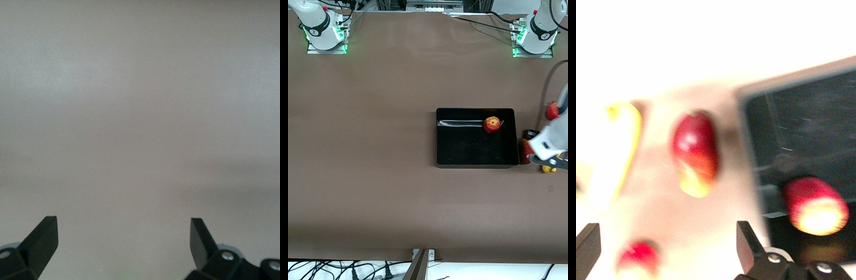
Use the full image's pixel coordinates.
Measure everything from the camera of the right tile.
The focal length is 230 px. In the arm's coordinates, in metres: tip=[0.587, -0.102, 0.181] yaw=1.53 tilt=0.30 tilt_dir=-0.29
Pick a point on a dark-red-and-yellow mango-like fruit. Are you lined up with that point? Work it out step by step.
Dark-red-and-yellow mango-like fruit: at (695, 151)
Where the gripper would land: (683, 151)
Offset right in the image ≈ 0.016 m
Offset up in the image ≈ 0.000 m
Image right, in the arm's axes = (cos(yaw), sin(yaw)) = (cos(1.53), sin(1.53)) = (0.041, 0.999)
Image up, in the arm's axes = (-sin(yaw), cos(yaw)) = (-0.999, 0.041)
Move = offset right × image right + offset up × image up = 0.016 × (0.041, 0.999) + 0.000 × (-0.999, 0.041) = (0.001, 0.016) m
New position = tip + move = (0.587, -0.102) + (0.001, 0.016) = (0.588, -0.086) m
Length of the move = √(0.001² + 0.016²) = 0.016 m
Lined up (within 0.02 m)? 0.016 < 0.02, so yes
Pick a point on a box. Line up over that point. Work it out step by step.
Box: at (813, 119)
Where the gripper would land: (683, 151)
Offset right in the image ≈ 0.176 m
Offset up in the image ≈ 0.024 m
Image right, in the arm's axes = (cos(yaw), sin(yaw)) = (cos(1.53), sin(1.53)) = (0.041, 0.999)
Image up, in the arm's axes = (-sin(yaw), cos(yaw)) = (-0.999, 0.041)
Move = offset right × image right + offset up × image up = 0.176 × (0.041, 0.999) + 0.024 × (-0.999, 0.041) = (-0.017, 0.177) m
New position = tip + move = (0.587, -0.102) + (-0.017, 0.177) = (0.570, 0.075) m
Length of the move = √((-0.017)² + 0.177²) = 0.178 m
Lined up before moving (within 0.02 m)? 0.178 ≥ 0.02, so no
